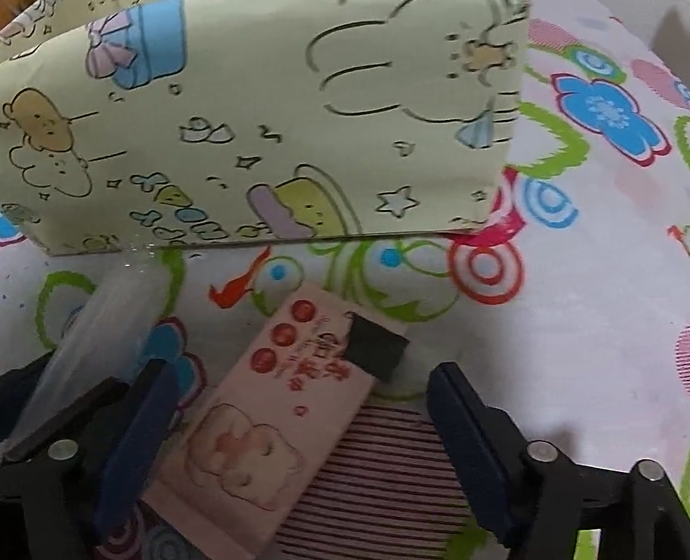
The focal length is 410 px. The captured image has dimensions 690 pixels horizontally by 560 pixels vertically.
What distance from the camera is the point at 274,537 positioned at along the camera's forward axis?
0.338ft

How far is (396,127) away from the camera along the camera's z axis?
4.07 inches

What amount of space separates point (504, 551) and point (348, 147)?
0.417 feet

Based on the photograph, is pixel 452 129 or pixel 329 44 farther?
pixel 452 129

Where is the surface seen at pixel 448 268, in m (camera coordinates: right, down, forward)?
(0.038, -0.004, 0.147)

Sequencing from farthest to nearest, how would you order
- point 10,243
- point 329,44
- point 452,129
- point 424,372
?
point 10,243 → point 424,372 → point 452,129 → point 329,44

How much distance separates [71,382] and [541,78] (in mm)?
281

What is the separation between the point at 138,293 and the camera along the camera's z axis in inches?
4.99

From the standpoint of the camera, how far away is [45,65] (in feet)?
0.240

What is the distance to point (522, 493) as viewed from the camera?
6.7 centimetres

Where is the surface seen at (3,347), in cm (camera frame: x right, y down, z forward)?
(-15.4, 3.4, 13.8)

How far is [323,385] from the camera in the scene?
12.1 cm

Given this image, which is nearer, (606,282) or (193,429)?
(193,429)

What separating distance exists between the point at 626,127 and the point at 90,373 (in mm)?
285

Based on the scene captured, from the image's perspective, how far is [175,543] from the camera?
0.332 ft

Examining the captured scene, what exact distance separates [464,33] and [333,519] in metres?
0.132

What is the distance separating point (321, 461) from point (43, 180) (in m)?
0.127

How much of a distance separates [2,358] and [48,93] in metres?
0.127

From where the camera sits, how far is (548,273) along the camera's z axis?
14.3 centimetres

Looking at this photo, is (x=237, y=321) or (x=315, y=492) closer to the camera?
(x=315, y=492)

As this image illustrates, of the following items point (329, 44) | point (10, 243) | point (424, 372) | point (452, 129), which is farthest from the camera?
point (10, 243)

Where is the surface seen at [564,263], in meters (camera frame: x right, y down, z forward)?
(0.086, -0.006, 0.145)

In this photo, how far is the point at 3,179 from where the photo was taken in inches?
4.04
